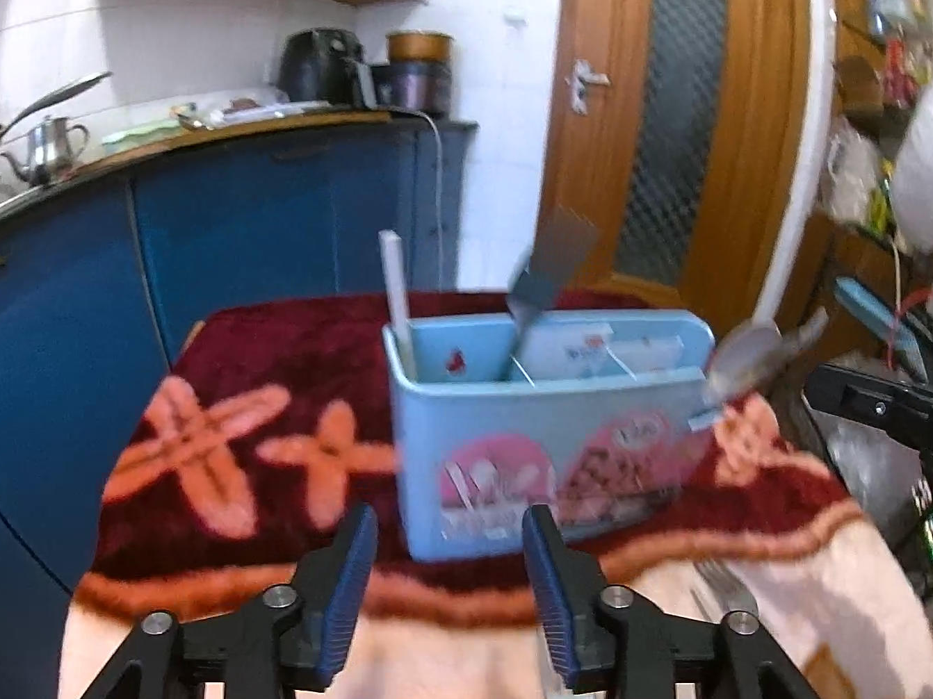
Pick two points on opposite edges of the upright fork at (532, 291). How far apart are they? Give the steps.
Real span ≈ 2.3 cm
Opposite edges: (514, 280), (553, 305)
Span in pixels = √((553 − 514)² + (305 − 280)²) = 46 px
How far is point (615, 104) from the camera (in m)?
1.032
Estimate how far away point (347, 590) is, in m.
0.084
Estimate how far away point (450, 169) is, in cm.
130.2
